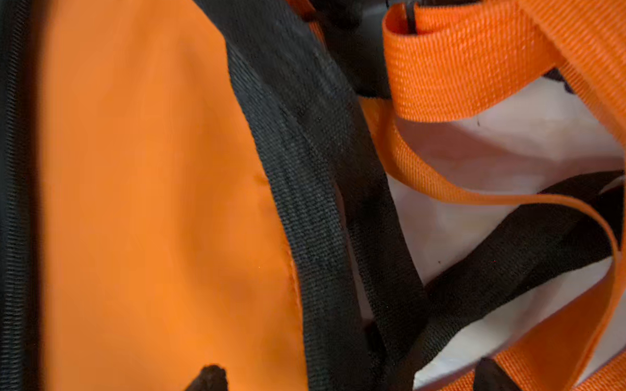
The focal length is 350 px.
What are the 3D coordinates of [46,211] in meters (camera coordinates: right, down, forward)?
(-0.109, 0.006, 0.158)

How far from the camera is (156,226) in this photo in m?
0.145

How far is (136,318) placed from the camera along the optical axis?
0.472ft

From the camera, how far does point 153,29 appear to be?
150mm

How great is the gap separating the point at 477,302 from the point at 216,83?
141 mm

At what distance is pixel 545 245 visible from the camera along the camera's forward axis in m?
0.137

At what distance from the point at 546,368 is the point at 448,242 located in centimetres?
6.1

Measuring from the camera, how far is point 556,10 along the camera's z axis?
0.288 ft

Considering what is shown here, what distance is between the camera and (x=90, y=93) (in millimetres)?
156

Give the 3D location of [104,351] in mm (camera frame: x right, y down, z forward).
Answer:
(-78, 55, 144)

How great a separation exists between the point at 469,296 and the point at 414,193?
0.051 meters

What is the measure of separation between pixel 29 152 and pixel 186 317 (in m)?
0.098

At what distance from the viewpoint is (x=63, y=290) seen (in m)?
0.151

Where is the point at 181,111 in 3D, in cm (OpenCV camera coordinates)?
(-5.2, -3.2, 14.7)

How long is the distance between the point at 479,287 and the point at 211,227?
0.117 m

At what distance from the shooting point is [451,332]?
0.514 feet

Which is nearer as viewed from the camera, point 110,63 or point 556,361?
point 556,361

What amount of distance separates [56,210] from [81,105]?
0.042 metres

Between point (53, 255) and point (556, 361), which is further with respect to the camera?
point (53, 255)

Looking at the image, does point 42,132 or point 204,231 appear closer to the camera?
point 204,231

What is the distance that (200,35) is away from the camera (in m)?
0.146
